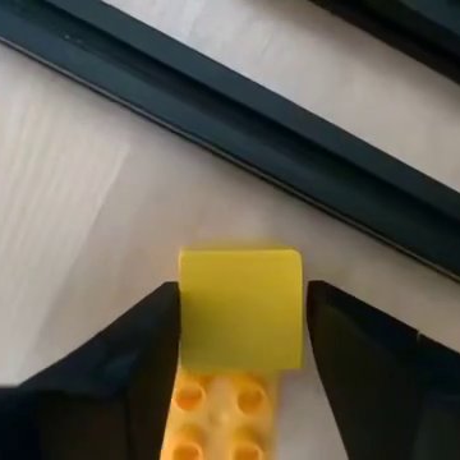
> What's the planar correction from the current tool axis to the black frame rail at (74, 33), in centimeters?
Left: 5 centimeters, then up: 7 centimeters
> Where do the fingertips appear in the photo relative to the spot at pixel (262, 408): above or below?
Above
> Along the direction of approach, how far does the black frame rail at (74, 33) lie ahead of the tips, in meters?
0.03 meters
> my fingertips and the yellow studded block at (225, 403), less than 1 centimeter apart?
No
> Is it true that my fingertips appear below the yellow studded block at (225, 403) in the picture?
No
